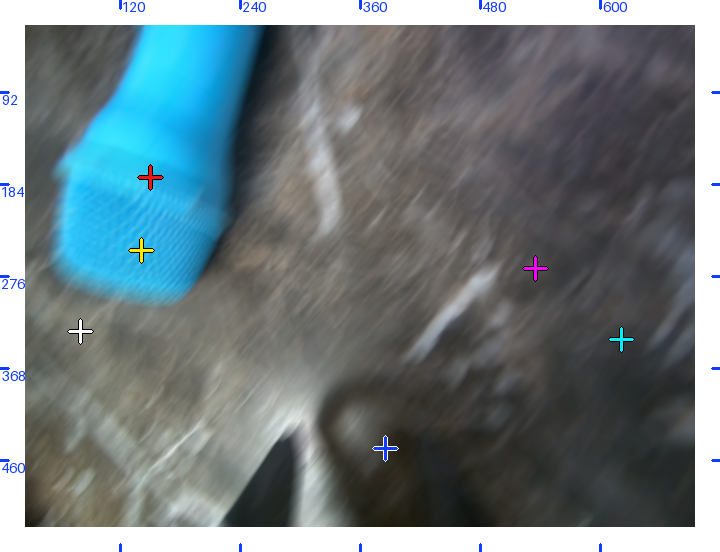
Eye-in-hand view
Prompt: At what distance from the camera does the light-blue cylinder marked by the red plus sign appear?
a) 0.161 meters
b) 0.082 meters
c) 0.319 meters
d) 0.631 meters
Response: b

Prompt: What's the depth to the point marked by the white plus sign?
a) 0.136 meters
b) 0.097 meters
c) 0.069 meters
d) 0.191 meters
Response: a

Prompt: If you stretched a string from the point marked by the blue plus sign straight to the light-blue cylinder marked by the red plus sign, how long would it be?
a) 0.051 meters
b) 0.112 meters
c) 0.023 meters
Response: b

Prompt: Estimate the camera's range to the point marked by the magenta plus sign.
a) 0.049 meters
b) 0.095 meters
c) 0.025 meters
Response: b

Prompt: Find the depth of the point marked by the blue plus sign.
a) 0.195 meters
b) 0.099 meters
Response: b

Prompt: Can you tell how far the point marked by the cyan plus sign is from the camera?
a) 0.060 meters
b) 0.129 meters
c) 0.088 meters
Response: c

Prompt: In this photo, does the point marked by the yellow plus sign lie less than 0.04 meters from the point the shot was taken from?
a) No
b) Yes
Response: a

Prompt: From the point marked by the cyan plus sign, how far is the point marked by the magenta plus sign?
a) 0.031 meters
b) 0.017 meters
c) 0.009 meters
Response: a

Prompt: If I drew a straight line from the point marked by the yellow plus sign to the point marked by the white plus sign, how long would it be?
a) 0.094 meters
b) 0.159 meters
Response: a

